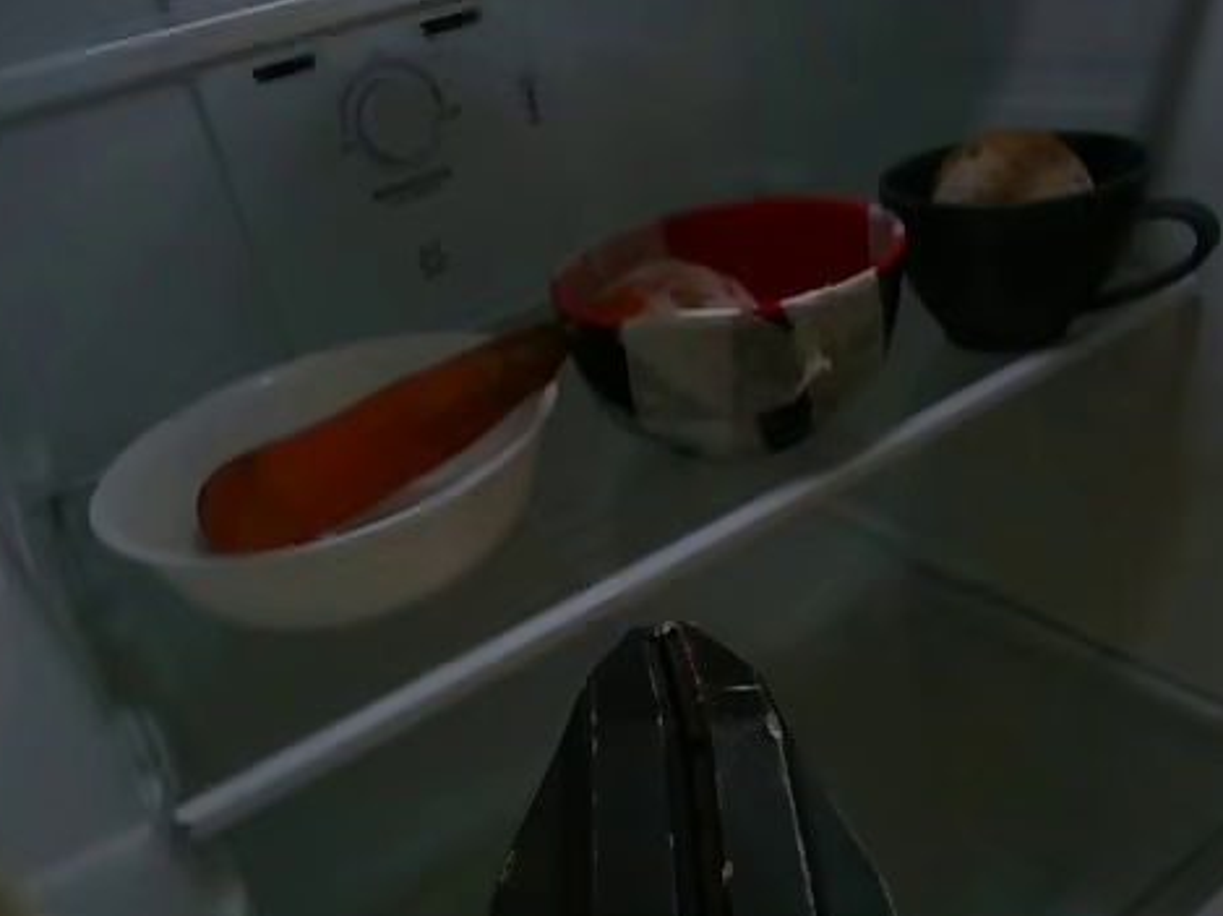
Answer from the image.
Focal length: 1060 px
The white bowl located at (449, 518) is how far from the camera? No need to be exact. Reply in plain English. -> The estimated depth of the white bowl located at (449, 518) from the camera is 31 centimeters.
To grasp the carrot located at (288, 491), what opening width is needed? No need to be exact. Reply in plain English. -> The carrot located at (288, 491) has a width of 3 centimeters.
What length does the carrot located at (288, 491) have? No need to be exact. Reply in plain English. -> The real-world length of the carrot located at (288, 491) comes to approximately 14 centimeters.
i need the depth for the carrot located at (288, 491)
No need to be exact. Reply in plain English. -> The carrot located at (288, 491) is at a depth of 36 centimeters.
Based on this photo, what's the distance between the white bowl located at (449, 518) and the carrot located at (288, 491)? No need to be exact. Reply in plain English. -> The distance separating the white bowl located at (449, 518) and the carrot located at (288, 491) is roughly 8 centimeters.
